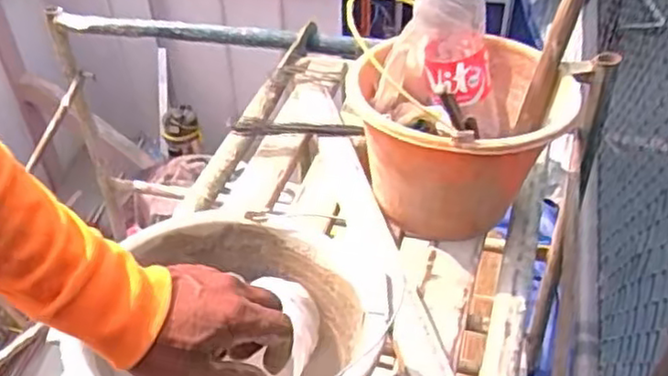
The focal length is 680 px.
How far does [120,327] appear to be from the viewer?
40.1 cm

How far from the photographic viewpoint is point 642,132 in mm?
1600

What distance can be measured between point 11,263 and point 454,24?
68.1 cm

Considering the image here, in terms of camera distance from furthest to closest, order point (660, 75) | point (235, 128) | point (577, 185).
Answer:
point (660, 75) → point (577, 185) → point (235, 128)

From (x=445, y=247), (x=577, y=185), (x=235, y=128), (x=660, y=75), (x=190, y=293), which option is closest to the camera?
(x=190, y=293)

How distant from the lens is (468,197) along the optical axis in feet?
2.909

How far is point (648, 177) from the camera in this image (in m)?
1.525

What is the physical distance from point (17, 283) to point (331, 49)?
1091 mm

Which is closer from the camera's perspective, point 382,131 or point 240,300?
point 240,300

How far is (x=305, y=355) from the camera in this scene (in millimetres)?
633

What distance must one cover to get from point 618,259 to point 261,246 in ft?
3.763

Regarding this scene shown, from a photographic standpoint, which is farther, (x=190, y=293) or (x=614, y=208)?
(x=614, y=208)

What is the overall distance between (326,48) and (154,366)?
1.077 meters

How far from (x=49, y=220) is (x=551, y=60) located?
69.2cm

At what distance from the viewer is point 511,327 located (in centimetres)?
83.7

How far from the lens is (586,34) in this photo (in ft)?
8.795

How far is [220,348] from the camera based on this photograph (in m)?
0.440

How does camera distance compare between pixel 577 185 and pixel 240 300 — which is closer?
pixel 240 300

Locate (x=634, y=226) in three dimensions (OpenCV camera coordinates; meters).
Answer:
(0.651, 0.090, 1.571)

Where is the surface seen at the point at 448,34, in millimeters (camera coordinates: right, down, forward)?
(144, -195, 923)

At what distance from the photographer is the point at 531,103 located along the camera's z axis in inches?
37.06

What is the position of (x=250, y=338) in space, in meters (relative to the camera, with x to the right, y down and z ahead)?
(-0.056, 0.100, 0.445)

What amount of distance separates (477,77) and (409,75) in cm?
9.1
